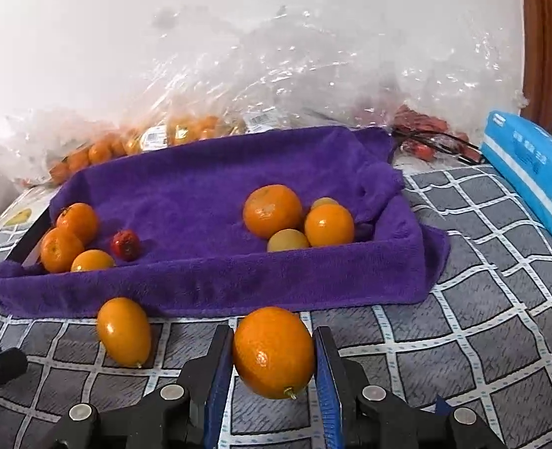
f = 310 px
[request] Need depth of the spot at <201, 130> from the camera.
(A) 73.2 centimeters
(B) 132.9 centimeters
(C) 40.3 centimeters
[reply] (C)
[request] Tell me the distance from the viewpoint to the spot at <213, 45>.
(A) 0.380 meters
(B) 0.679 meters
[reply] (A)
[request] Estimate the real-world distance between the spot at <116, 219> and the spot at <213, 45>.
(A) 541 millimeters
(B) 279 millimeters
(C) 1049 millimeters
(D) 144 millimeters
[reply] (B)
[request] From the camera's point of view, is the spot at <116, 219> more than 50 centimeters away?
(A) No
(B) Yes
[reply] (A)
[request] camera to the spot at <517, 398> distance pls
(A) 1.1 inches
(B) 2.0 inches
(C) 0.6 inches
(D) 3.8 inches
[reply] (D)
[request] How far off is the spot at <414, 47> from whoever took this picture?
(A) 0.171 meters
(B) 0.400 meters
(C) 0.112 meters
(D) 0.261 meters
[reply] (B)
